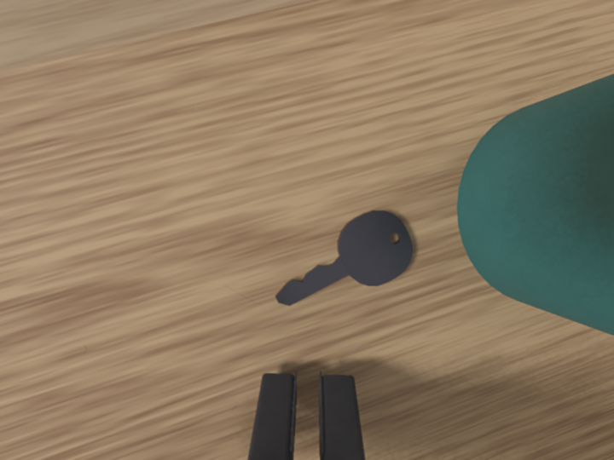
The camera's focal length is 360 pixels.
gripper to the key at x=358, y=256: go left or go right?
right
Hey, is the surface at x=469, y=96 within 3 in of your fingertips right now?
no
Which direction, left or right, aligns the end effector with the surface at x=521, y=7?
right
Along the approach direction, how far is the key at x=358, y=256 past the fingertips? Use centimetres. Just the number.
1.9
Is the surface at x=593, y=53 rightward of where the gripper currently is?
yes
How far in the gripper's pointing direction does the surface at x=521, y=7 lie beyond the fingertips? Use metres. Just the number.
0.060
